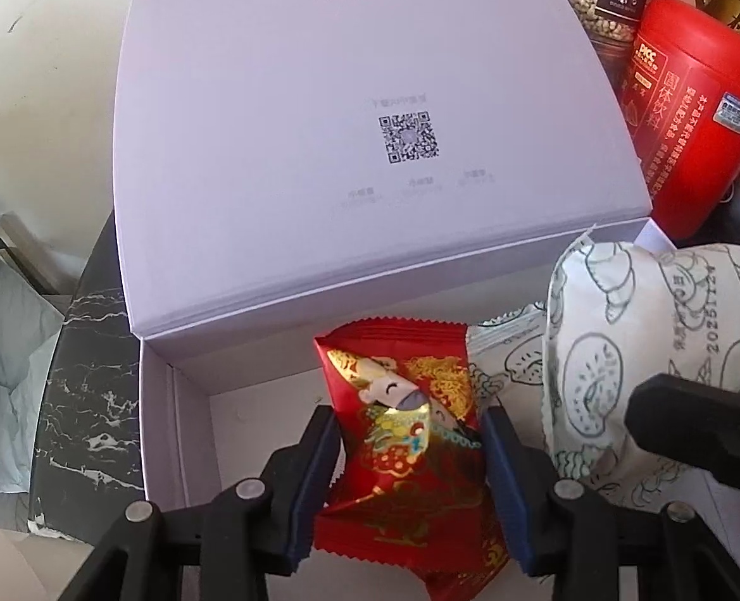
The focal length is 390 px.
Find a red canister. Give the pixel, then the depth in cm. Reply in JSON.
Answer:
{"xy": [702, 114], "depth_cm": 13.2}

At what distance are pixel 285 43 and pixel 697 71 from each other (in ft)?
0.661

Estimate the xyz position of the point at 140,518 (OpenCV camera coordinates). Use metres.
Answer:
(-0.051, 0.046, 0.063)

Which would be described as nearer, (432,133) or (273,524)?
(273,524)

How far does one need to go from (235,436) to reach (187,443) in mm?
29

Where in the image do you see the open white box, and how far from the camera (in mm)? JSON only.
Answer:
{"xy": [196, 410], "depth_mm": 146}

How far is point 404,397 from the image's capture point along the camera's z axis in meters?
0.106

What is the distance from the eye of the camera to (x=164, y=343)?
125 millimetres

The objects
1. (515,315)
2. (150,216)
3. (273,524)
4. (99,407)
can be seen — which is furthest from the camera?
(99,407)

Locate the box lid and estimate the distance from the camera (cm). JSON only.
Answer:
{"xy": [361, 126], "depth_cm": 12.9}

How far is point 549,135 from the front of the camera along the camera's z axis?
0.136 metres

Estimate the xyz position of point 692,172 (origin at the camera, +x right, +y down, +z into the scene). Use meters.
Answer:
(0.186, -0.078, 0.160)

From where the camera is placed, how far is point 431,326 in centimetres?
12.4

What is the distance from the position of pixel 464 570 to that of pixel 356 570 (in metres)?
0.052

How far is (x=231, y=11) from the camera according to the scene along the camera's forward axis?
12.6 cm

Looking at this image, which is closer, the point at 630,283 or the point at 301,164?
the point at 630,283

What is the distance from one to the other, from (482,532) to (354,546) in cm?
4.1

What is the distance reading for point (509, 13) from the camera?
13.7 cm

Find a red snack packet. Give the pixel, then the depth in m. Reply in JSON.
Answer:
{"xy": [406, 417], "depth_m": 0.102}

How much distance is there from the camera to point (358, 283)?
5.10 inches

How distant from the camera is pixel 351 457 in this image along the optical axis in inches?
4.04
